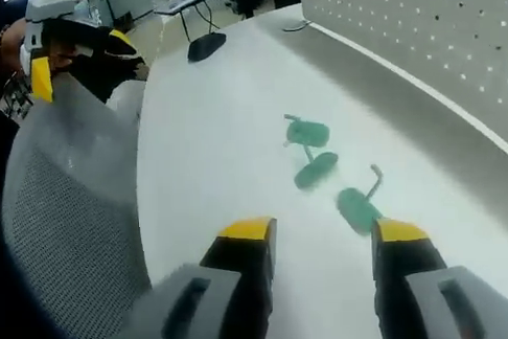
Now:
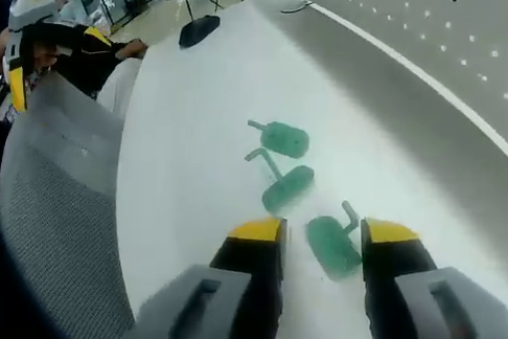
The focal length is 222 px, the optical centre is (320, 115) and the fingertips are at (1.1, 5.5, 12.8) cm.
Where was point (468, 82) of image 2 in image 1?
[466, 91]
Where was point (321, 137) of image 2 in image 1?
[339, 131]
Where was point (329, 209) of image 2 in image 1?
[354, 183]
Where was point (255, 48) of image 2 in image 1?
[265, 62]
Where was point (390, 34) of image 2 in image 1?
[386, 48]
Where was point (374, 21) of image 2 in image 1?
[372, 37]
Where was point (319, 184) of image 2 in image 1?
[342, 166]
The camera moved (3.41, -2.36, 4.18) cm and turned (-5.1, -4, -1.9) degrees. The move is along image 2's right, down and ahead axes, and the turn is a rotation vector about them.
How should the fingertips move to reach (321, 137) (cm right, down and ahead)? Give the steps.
Same point in image 1: (339, 131)
Lens distortion: small
With the camera's turn undone = (339, 131) rotated by (5.1, 4, 1.9) degrees = (354, 112)
Disparity in x = 354 - 321 = 33 px
Pixels from centre = 354 - 320 = 34 px
Depth = (focal length * move right - pixels from centre * move ahead) / disparity = (222 * 3.41 - 34 * 4.18) / 33 = (757.02 - 142.12) / 33 = 614.9 / 33 = 18.6 cm
Right of the camera = (x - centre x) * depth / focal length = (321 - 320) * 18.6 / 222 = 0.1 cm
Down from the camera = (y - centre y) * depth / focal length = (137 - 115) * 18.6 / 222 = 1.8 cm
From the fingertips = (right, down, depth) - fingertips = (0.1, 1.8, 18.6) - (1.1, 5.5, 12.8) = (-1.0, -3.7, 5.8) cm
Would closing now pinch that exact spot? no
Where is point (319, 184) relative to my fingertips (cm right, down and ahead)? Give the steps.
Same point in image 1: (342, 166)
Lens distortion: small
With the camera's turn undone = (342, 166) rotated by (5.1, 4, 1.9) degrees = (356, 147)
Disparity in x = 356 - 319 = 37 px
Pixels from centre = 356 - 320 = 36 px
Depth = (focal length * move right - pixels from centre * move ahead) / disparity = (222 * 3.41 - 36 * 4.18) / 37 = (757.02 - 150.48) / 37 = 606.54 / 37 = 16.4 cm
Right of the camera ≈ -0.1 cm
Down from the camera ≈ 5.3 cm
From the fingertips = (right, down, depth) - fingertips = (-0.1, 5.3, 16.4) - (1.1, 5.5, 12.8) = (-1.2, -0.2, 3.6) cm
Would closing now pinch that exact spot? no
